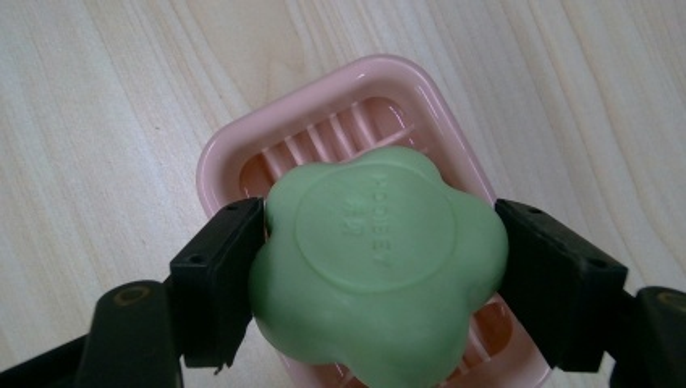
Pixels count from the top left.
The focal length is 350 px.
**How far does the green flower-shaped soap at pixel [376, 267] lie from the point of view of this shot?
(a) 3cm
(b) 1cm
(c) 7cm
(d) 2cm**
c

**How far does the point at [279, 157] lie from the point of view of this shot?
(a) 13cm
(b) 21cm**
a

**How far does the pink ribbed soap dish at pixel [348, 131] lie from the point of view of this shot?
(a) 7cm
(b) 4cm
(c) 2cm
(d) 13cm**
d

